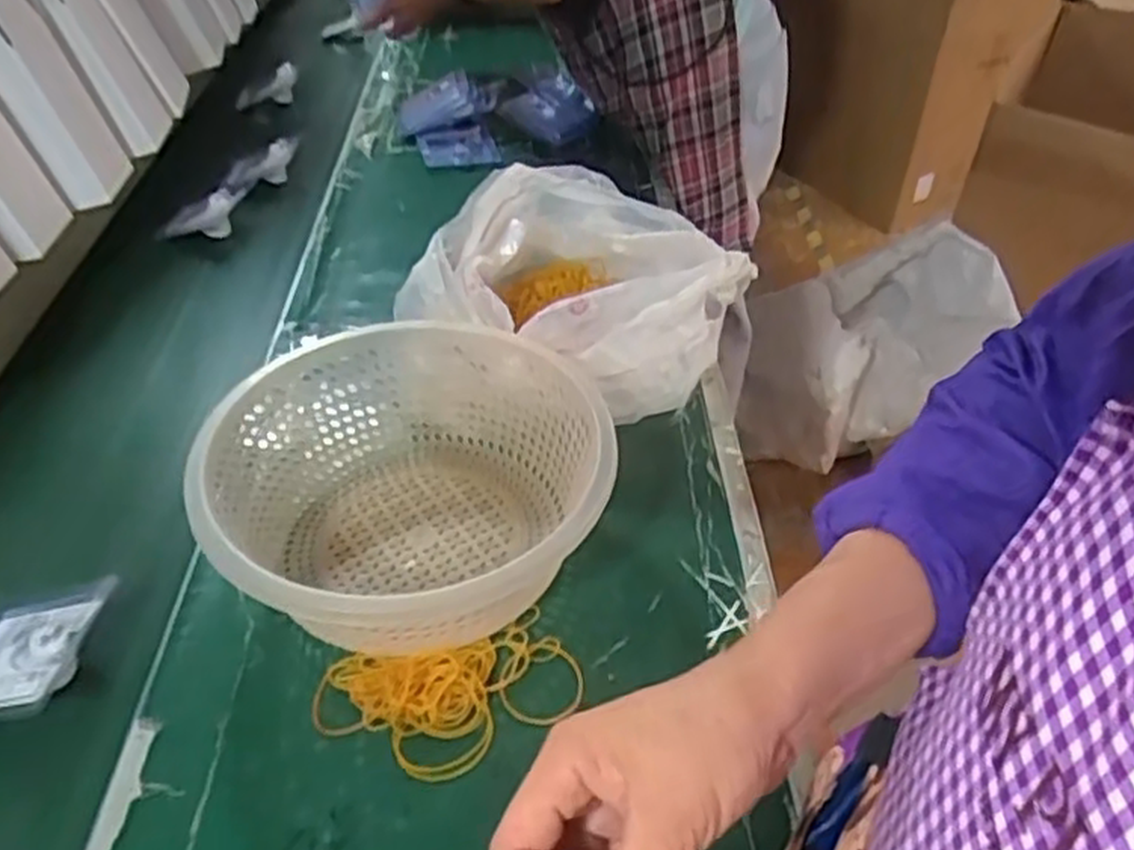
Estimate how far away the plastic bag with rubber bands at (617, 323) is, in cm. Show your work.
Edges: (433, 235), (743, 382)
Actual span: about 30.5 cm
Apparent span = sqrt((743 - 433)^2 + (382 - 235)^2) = 343 px
Focal length: about 870 px
Depth = focal length * actual span / apparent span = 870 * 30.5 / 343 = 77.4 cm
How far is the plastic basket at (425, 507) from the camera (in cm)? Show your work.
Edges: (183, 476), (617, 476)
Actual span: about 30.4 cm
Apparent span = 617 - 183 = 434 px
Depth = focal length * actual span / apparent span = 870 * 30.4 / 434 = 60.9 cm
